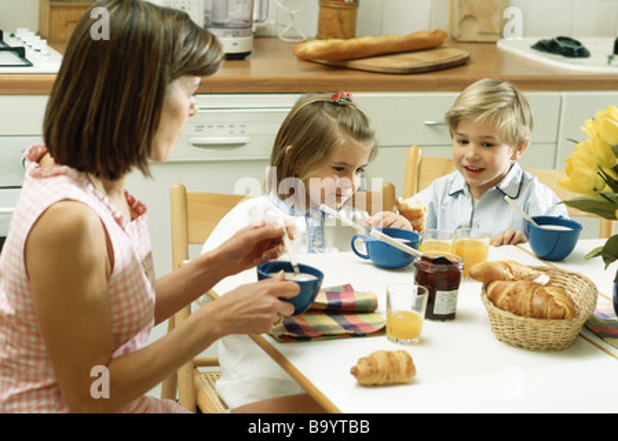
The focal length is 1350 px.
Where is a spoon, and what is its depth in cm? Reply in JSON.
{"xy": [384, 237], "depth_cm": 280.2}
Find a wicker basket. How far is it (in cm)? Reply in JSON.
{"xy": [545, 327], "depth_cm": 253.7}
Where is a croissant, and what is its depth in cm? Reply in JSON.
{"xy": [530, 299], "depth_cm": 256.5}
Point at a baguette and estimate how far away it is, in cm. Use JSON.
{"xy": [369, 46], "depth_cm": 440.8}
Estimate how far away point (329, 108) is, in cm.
344.8
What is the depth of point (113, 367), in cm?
241.0
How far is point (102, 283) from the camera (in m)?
2.385
